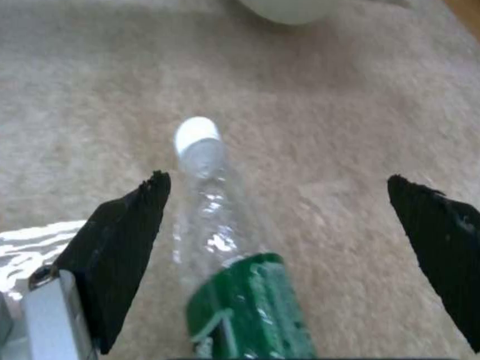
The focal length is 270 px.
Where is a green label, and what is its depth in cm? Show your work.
Position in the image: (244, 312)
Edges: (191, 337), (296, 301)
Size in the image = √((296 - 191)² + (337 - 301)²) = 111 px
Physical size ≈ 5.3 cm
Distance from the camera = focal length · physical size / size in the image = 270 · 5.3 / 111 = 12.9 cm
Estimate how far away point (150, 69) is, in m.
0.265
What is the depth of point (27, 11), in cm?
25.7
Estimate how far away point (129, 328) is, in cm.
16.0
